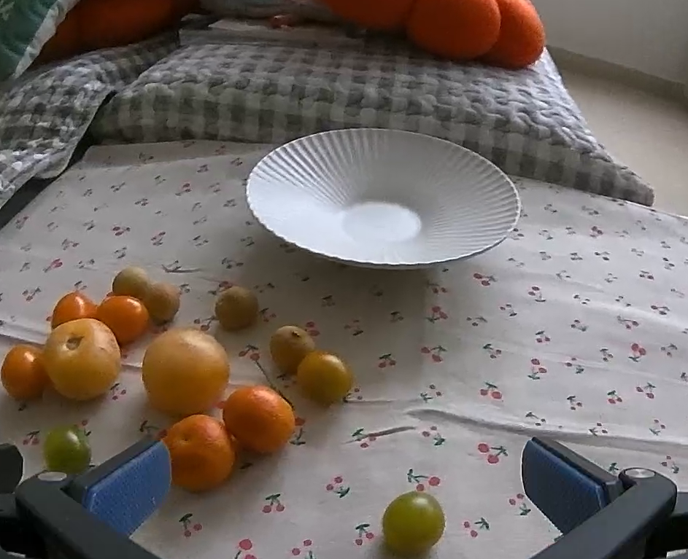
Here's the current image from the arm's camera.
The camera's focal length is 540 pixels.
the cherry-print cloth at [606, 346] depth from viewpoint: 0.36 m
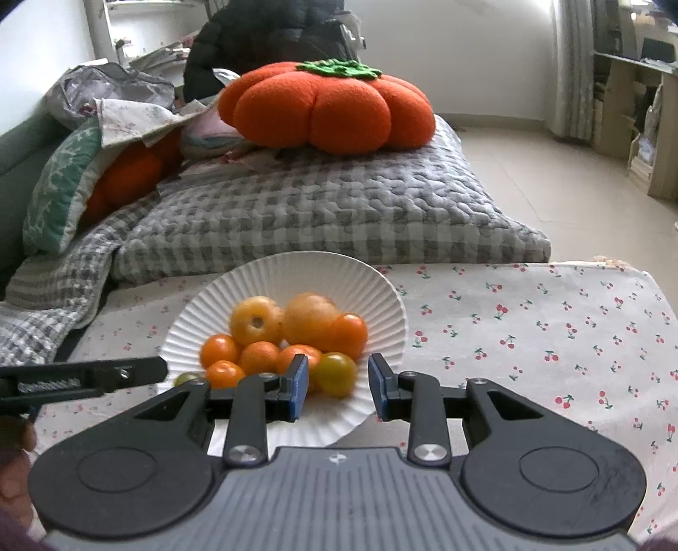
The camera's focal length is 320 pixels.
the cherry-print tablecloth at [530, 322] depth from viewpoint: 0.26 m
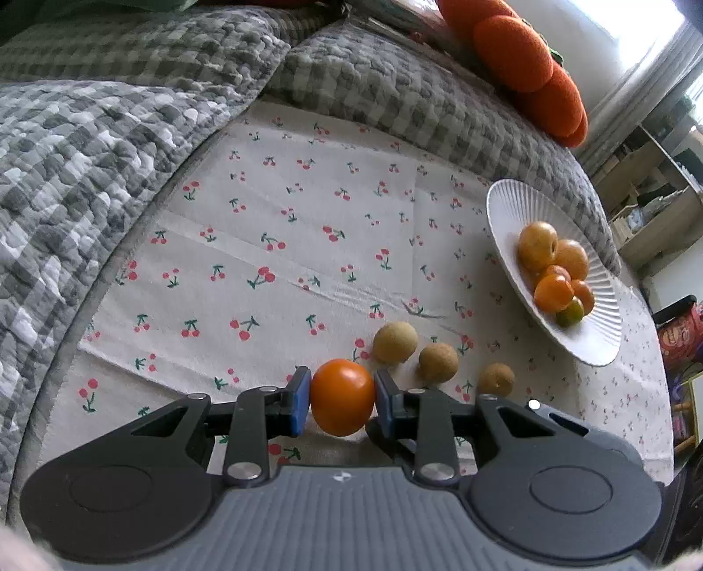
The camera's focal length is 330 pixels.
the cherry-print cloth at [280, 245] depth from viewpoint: 0.22 m
